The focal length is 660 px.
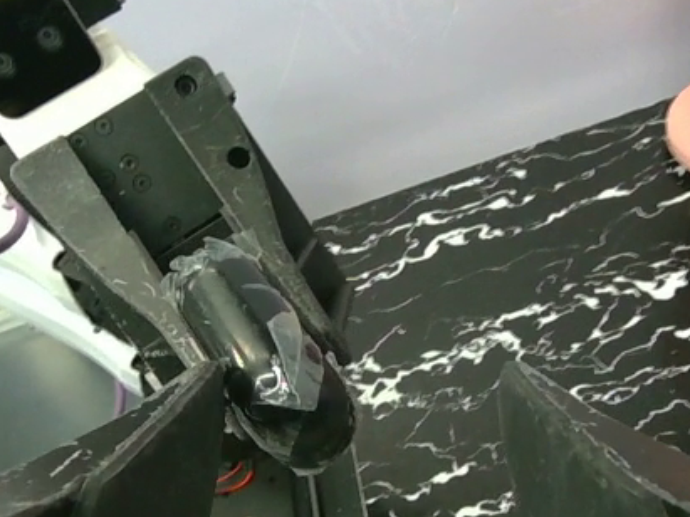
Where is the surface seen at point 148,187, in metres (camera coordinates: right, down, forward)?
(-0.068, -0.025, 0.232)

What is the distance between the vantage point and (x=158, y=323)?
0.608ft

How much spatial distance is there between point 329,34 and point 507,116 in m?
0.223

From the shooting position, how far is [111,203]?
0.230 metres

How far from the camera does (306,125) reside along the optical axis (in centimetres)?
72.5

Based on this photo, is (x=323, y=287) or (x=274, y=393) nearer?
(x=274, y=393)

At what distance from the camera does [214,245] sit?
0.583 feet

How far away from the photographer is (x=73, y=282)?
38.0cm

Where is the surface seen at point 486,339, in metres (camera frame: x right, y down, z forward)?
(0.122, 0.071, 0.565)

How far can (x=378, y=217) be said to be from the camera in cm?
71.9

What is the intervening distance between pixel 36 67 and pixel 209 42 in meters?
0.449

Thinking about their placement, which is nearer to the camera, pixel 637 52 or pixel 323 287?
pixel 323 287

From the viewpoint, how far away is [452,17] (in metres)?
0.665

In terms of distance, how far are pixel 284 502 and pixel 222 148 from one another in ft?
1.208

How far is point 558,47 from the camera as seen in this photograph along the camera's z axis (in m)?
0.700

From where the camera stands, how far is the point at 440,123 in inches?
29.26

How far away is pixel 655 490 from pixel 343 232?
65.0 centimetres

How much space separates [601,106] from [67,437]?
0.658 m

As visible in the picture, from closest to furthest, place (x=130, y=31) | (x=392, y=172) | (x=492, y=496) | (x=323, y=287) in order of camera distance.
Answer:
(x=323, y=287), (x=492, y=496), (x=130, y=31), (x=392, y=172)

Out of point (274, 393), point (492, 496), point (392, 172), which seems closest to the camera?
point (274, 393)

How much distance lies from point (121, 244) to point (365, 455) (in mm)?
368

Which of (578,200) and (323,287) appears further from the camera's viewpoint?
(578,200)

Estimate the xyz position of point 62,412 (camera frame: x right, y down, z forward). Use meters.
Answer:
(-0.284, 0.155, 0.662)
